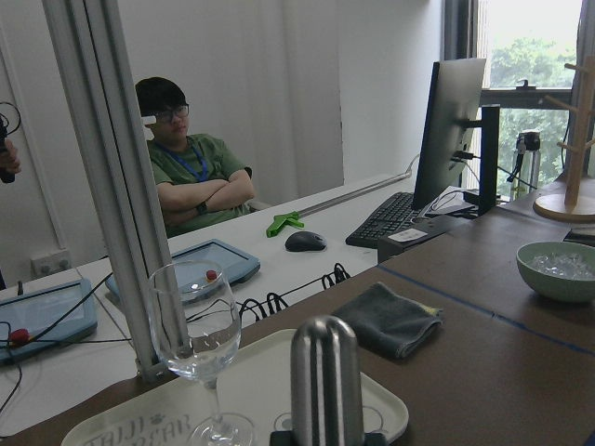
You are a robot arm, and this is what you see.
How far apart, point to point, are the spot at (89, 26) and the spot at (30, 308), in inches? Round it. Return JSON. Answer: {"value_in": 28}
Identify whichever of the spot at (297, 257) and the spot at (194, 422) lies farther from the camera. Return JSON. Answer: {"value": "spot at (297, 257)"}
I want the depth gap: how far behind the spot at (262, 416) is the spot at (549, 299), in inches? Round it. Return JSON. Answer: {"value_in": 7}
